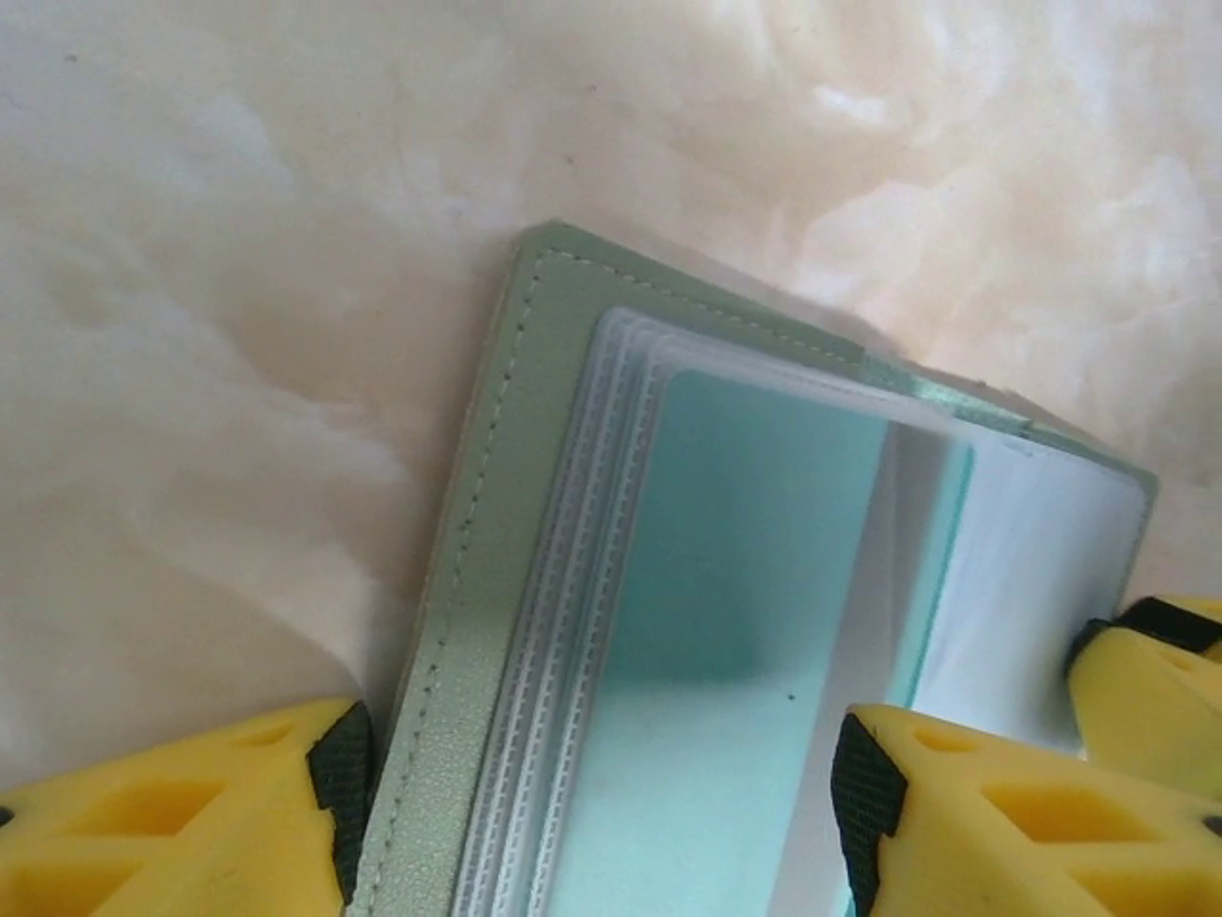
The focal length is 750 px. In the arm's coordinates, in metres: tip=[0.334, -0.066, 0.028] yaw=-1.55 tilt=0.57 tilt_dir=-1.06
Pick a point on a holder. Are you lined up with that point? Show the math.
Holder: at (596, 784)
Spot straight below the gripper: (574, 709)
Offset right in the picture ≈ 0.003 m
Offset up in the picture ≈ -0.012 m
Picture right, in the arm's axes = (cos(yaw), sin(yaw)) = (cos(-1.55), sin(-1.55)) = (0.021, -1.000)
Picture up, in the arm's axes = (-sin(yaw), cos(yaw)) = (1.000, 0.021)
Move = offset right * picture right + offset up * picture up = 0.003 * (0.021, -1.000) + (-0.012) * (1.000, 0.021) = (-0.012, -0.003) m
New position = tip + move = (0.334, -0.066) + (-0.012, -0.003) = (0.322, -0.069) m
Distance to move = sqrt((-0.012)^2 + (-0.003)^2) = 0.012 m
Lined up (within 0.02 m)? 0.012 < 0.02, so yes
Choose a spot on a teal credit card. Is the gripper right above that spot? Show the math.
Teal credit card: at (764, 631)
Spot straight below the gripper: (574, 709)
Offset right in the picture ≈ 0.029 m
Offset up in the picture ≈ 0.006 m
Picture right, in the arm's axes = (cos(yaw), sin(yaw)) = (cos(-1.55), sin(-1.55)) = (0.021, -1.000)
Picture up, in the arm's axes = (-sin(yaw), cos(yaw)) = (1.000, 0.021)
Move = offset right * picture right + offset up * picture up = 0.029 * (0.021, -1.000) + 0.006 * (1.000, 0.021) = (0.007, -0.029) m
New position = tip + move = (0.334, -0.066) + (0.007, -0.029) = (0.341, -0.095) m
Distance to move = sqrt(0.007^2 + (-0.029)^2) = 0.030 m
Lined up (within 0.02 m)? 0.030 >= 0.02, so no
